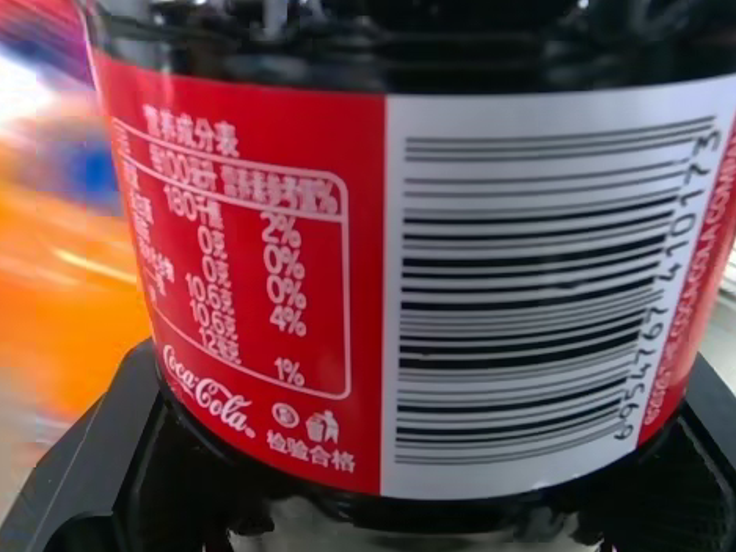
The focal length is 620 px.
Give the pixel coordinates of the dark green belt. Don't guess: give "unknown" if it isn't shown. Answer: unknown
How far away from the viewer does point (159, 378) sit? Roughly is fine. Spell it out. Answer: Sixty-seven millimetres
is the camera less than 25 millimetres away from the label seen at (463, 300)
(Y/N)
Don't guess: give "unknown" if it isn't shown. Answer: N
